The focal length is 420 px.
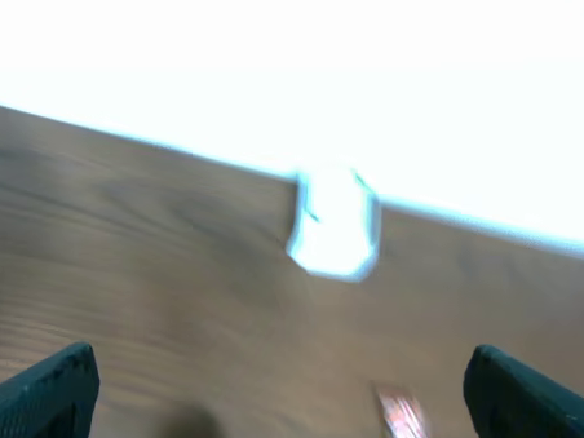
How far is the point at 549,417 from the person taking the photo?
0.221 ft

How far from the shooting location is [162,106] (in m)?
0.537

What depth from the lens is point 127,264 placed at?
0.472 metres

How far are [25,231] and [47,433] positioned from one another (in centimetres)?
44.9

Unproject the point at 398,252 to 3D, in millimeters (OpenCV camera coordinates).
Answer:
(157, 50, 624)

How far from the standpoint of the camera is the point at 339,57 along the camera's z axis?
1.591 ft

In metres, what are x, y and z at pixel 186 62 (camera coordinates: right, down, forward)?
(-0.124, -0.184, 0.489)

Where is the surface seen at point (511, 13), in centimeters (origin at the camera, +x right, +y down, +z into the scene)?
(23.0, -21.6, 44.6)

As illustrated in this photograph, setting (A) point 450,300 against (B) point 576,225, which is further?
(B) point 576,225

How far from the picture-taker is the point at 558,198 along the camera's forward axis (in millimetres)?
691

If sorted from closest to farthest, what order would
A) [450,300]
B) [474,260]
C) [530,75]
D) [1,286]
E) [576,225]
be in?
1. [1,286]
2. [530,75]
3. [450,300]
4. [474,260]
5. [576,225]

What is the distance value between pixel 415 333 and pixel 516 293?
21.8cm

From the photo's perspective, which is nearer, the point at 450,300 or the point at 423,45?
the point at 423,45

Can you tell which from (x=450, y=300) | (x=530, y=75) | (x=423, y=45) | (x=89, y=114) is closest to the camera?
(x=423, y=45)

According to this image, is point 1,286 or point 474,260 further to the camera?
point 474,260

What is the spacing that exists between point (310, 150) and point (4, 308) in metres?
0.414

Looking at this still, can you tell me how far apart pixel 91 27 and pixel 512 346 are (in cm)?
67.8

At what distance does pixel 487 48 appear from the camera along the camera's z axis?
478 mm

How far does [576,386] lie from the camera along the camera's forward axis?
601 millimetres

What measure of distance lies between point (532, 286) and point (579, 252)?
174 millimetres

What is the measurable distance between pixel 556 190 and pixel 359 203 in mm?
354

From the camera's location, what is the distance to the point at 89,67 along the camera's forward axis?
0.492 meters

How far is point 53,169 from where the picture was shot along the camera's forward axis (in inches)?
19.88
